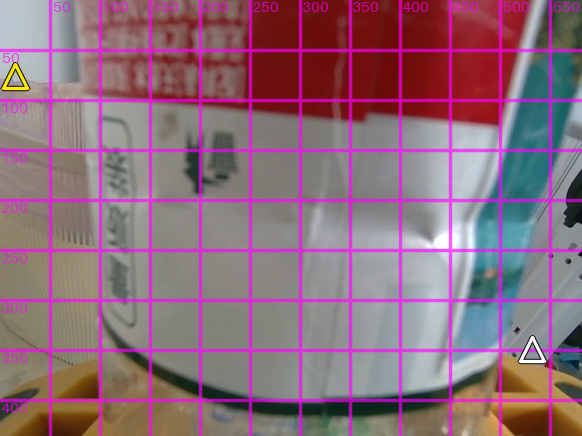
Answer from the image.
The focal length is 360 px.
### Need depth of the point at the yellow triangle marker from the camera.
About 0.610 meters

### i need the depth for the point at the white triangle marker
About 0.381 meters

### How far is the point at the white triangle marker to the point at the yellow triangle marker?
About 0.866 meters

